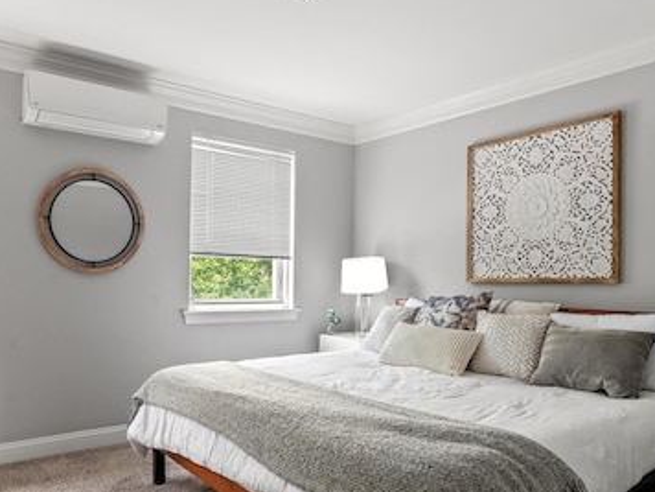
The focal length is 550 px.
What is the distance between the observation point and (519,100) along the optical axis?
389cm

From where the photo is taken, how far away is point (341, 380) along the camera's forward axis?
2830mm

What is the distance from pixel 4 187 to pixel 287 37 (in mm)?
1900

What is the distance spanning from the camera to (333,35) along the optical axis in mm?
3196

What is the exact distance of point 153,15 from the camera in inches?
115

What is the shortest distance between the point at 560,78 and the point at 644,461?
94.5 inches

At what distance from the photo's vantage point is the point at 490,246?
13.0 ft

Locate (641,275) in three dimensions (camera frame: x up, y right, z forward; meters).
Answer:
(-0.18, 1.78, 3.28)

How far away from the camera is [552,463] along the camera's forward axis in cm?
180

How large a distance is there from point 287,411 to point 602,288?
2274 mm

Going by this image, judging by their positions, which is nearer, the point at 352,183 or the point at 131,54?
the point at 131,54

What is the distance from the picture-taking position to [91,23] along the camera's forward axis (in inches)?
118

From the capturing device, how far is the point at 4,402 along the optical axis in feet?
10.3

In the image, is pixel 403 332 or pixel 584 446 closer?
pixel 584 446

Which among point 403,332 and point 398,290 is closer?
point 403,332

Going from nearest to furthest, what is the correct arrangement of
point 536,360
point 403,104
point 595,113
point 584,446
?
1. point 584,446
2. point 536,360
3. point 595,113
4. point 403,104

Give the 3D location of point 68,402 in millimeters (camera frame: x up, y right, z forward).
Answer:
(-1013, -1675, 3407)

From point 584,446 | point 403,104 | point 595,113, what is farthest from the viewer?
point 403,104

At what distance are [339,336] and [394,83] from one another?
2015 mm

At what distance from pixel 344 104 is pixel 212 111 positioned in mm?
1035

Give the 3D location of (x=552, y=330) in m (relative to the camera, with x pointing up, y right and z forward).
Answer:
(-0.45, 1.19, 2.99)

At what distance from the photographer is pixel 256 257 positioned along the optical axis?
4.43m

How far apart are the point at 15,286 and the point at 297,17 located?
7.44 feet
